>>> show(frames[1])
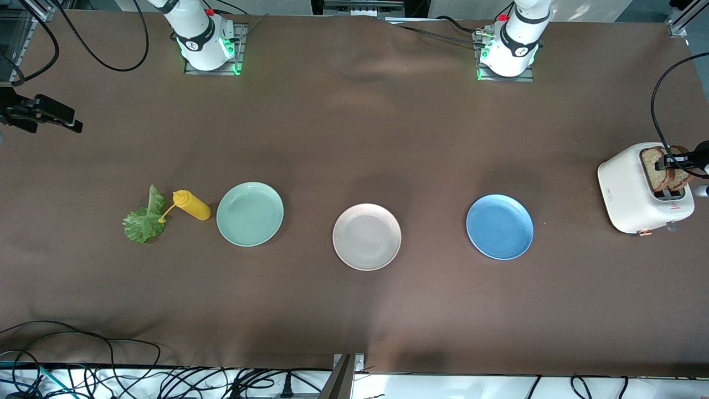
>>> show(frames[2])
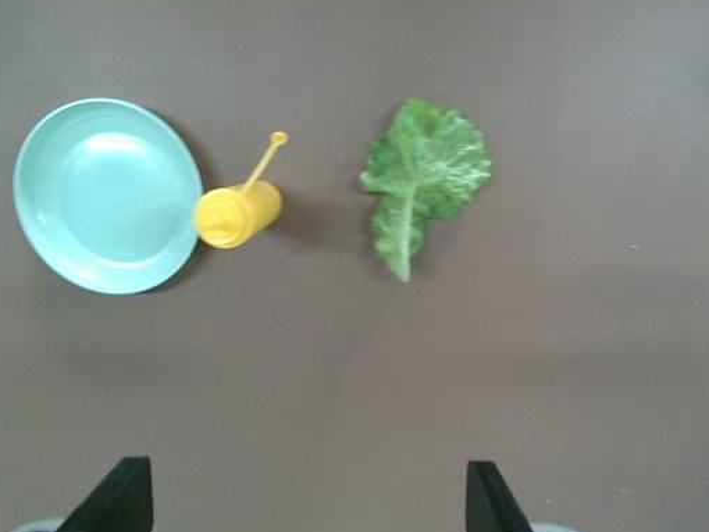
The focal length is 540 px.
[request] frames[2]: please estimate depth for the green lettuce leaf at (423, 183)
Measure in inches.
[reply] 20.8
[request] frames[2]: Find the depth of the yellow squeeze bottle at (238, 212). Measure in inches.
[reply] 16.4
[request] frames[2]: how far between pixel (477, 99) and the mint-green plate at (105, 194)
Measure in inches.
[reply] 15.5
